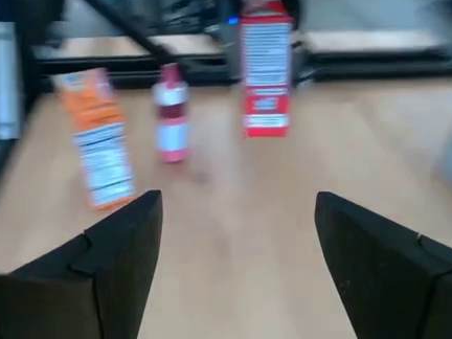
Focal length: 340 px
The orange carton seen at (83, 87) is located 236 millimetres from the end effector's fingertips.
